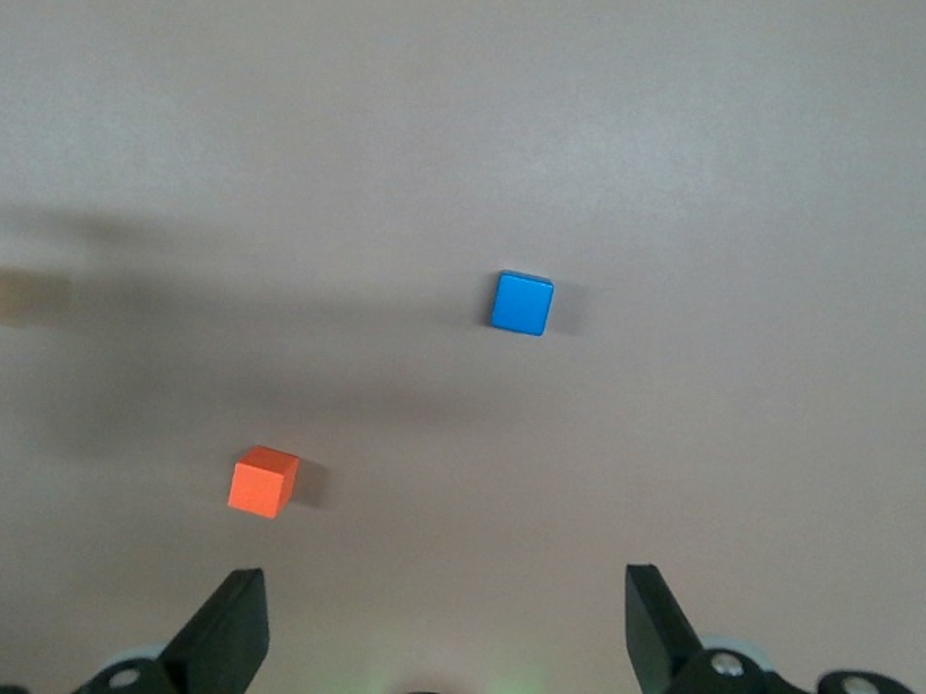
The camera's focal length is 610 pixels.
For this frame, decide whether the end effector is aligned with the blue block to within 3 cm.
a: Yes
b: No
b
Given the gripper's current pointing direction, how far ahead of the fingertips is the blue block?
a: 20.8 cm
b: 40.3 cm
b
